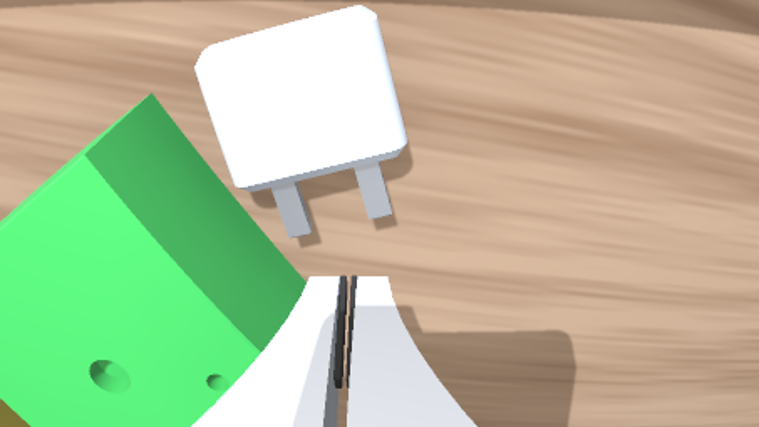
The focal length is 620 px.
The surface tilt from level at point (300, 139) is 0 deg.
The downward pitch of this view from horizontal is 63 deg.
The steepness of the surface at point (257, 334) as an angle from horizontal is 89 deg.
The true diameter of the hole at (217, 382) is 0.5cm.
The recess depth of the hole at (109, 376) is 0.6cm.
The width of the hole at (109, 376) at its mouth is 1.1cm.
